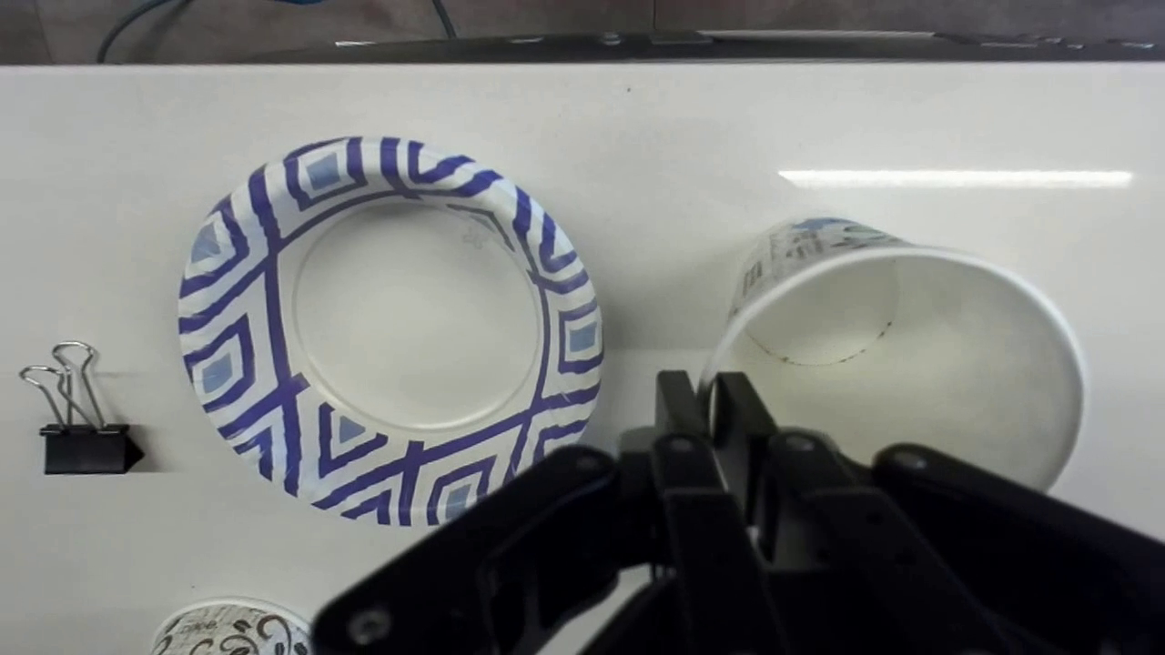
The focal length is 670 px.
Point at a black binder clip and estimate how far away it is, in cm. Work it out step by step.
Location: (91, 448)
Edge pixels: (49, 367), (99, 473)
Span in the image = sqrt((99 - 49)^2 + (473 - 367)^2) = 117 px
Real span ≈ 4.8 cm
Depth = focal length * real span / span in the image = 670 * 4.8 / 117 = 27.5 cm
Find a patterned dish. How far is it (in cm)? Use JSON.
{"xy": [390, 389], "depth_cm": 28.0}
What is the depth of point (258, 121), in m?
0.24
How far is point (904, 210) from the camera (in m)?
0.26
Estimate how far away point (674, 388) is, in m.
0.15
